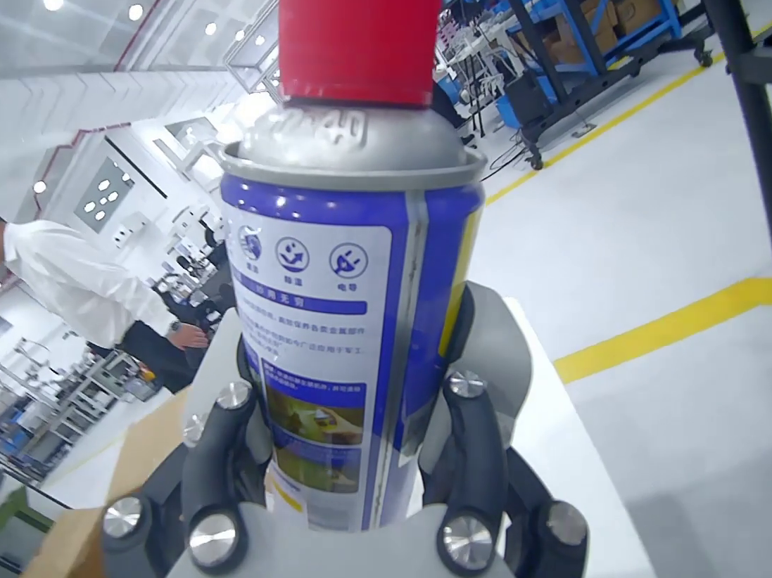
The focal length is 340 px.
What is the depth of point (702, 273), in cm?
90.4
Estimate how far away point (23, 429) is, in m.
4.291
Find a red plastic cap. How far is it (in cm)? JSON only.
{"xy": [359, 17], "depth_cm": 5.8}
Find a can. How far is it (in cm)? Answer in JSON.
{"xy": [353, 214], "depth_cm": 6.1}
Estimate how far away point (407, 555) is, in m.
0.055
